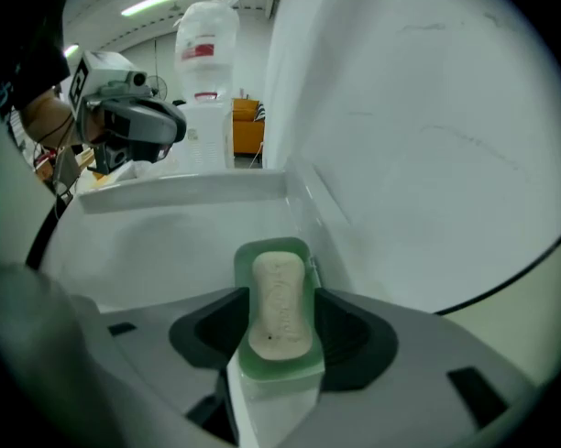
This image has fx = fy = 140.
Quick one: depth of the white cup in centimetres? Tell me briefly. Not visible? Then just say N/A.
N/A

